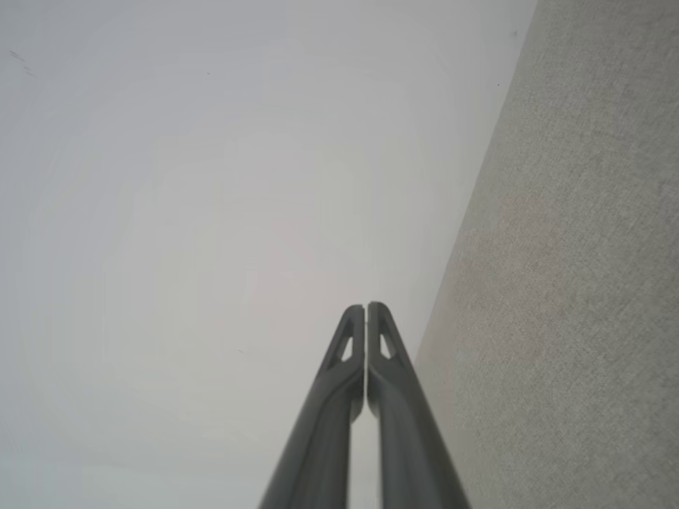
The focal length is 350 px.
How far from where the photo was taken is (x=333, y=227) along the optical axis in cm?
62.2

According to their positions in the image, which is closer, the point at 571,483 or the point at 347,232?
the point at 571,483

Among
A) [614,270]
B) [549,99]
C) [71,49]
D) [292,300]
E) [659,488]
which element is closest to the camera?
[659,488]

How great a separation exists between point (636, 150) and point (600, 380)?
0.117 meters

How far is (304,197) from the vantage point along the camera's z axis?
0.598 m

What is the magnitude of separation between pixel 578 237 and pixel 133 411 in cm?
96.7

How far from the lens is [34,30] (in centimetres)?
48.5

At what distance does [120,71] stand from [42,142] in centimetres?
18.2

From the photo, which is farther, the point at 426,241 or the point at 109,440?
the point at 109,440

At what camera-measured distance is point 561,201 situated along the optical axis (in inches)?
8.48

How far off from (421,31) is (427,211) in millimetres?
272

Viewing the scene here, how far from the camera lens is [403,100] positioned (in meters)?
0.524

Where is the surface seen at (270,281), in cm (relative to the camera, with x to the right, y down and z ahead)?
(-13.0, 5.0, 67.4)

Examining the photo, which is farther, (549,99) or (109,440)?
(109,440)

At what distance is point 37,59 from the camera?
50.2 cm

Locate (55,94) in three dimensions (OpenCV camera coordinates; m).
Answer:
(-0.422, -0.238, 0.525)

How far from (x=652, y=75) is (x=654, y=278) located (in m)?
0.102

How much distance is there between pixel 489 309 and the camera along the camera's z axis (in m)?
0.287

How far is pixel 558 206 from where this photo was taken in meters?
0.218

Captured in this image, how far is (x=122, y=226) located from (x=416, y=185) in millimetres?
513

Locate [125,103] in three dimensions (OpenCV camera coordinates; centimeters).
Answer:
(-31.9, -22.6, 53.0)

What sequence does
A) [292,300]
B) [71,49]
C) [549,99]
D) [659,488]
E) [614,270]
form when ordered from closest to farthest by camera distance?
1. [659,488]
2. [614,270]
3. [549,99]
4. [71,49]
5. [292,300]

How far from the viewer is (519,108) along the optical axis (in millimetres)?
302
